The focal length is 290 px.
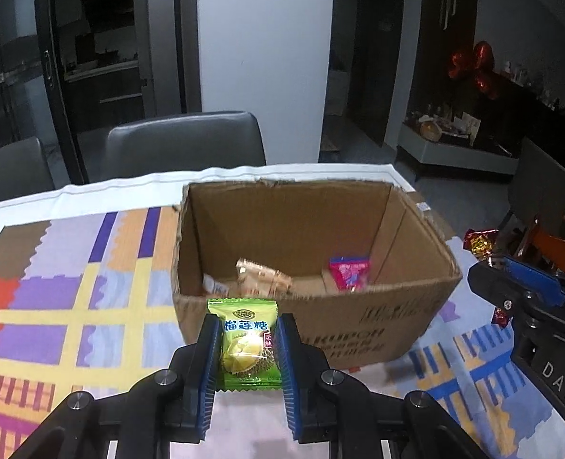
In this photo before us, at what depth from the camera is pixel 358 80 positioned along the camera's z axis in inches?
120.35

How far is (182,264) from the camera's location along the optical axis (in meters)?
0.214

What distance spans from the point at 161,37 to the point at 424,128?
1934mm

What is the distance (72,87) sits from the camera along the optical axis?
7.759ft

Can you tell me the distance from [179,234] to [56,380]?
249mm

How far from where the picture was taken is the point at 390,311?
8.56 inches

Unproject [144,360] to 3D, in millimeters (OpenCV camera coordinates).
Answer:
(-153, 147, 279)

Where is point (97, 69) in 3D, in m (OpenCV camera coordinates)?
(-1.936, -1.811, 2.372)

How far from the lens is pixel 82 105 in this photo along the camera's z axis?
2535 millimetres

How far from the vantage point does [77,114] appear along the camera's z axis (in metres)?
2.573

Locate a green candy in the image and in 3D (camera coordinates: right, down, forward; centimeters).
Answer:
(247,344), at (-1.3, 4.4, 10.6)

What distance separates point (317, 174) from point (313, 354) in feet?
1.926

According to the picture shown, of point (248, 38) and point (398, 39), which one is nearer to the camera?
point (248, 38)

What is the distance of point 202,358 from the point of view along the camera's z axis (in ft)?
0.260

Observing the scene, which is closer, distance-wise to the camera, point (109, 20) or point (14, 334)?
point (14, 334)

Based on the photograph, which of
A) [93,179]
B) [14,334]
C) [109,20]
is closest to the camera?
[14,334]

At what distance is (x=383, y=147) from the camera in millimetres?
2781

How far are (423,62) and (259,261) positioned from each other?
251.4 cm
